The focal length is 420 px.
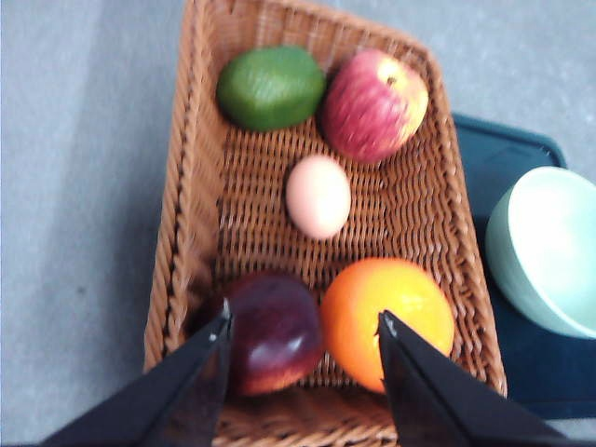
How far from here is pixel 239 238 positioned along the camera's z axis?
0.903ft

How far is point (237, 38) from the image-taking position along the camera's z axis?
12.15 inches

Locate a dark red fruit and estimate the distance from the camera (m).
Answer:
(274, 331), 0.201 m

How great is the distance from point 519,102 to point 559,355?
270 millimetres

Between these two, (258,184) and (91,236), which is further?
(258,184)

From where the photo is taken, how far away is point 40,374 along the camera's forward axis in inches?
8.67

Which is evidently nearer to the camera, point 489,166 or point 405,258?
point 405,258

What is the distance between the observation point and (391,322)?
0.118 metres

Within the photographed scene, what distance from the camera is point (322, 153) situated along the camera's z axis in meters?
0.331

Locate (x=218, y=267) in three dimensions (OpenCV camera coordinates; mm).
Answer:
(-57, 28, 263)

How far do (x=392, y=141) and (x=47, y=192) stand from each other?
0.222 metres

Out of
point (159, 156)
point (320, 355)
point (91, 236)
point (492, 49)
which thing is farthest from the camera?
point (492, 49)

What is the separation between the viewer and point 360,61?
287mm

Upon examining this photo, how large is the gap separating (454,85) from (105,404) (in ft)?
1.449

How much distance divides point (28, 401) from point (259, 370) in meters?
0.121

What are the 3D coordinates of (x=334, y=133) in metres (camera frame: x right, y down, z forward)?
(0.018, -0.064, 0.305)

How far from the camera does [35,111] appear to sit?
0.272 m

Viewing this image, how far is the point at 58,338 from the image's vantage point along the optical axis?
0.752 ft
